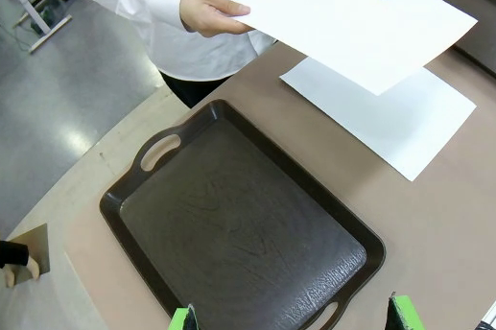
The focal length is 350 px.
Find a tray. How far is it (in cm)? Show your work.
Pixel: (245, 245)
Edges: (165, 309), (304, 170)
Apparent size = √((304 − 165)² + (309 − 170)²) = 197 px
Physical size ≈ 29.1 cm
Depth = focal length × physical size ÷ apparent size = 350 × 29.1 ÷ 197 = 51.7 cm
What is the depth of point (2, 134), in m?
1.968
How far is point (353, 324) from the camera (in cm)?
45.0
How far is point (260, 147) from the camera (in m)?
0.560
